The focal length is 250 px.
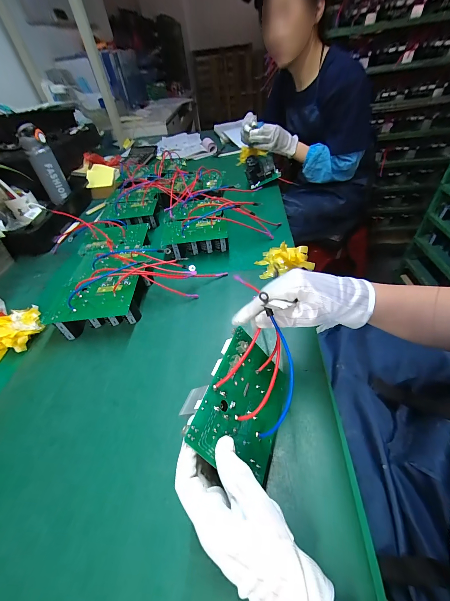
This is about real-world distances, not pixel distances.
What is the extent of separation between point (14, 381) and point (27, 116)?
981 millimetres

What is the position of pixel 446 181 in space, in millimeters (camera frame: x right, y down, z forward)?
(867, -466, 984)

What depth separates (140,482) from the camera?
31.1 cm

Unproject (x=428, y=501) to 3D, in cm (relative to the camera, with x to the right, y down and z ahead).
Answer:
(24.6, 24.3, 30.4)

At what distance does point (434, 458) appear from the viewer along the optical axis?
0.323 m

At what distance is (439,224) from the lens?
101.5cm

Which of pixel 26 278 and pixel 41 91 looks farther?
pixel 41 91

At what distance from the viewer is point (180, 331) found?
471 millimetres

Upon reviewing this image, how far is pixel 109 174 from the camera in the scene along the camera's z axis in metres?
0.915

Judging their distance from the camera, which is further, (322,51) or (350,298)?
(322,51)

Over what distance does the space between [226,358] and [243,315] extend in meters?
0.055

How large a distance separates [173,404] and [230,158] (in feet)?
3.573

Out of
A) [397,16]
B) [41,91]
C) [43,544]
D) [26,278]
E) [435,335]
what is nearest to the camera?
[43,544]

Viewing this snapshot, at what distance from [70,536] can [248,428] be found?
231 millimetres

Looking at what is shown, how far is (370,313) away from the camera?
30.1cm

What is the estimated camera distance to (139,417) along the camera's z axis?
362 millimetres

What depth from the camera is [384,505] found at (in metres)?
0.341

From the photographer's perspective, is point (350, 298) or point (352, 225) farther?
point (352, 225)

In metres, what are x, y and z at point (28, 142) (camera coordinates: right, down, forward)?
(-0.574, -0.463, 0.736)

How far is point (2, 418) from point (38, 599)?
22.6cm

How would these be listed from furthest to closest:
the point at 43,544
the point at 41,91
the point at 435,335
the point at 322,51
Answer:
the point at 41,91 > the point at 322,51 > the point at 435,335 > the point at 43,544

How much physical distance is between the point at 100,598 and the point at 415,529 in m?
0.354

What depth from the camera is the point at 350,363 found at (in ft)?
1.510
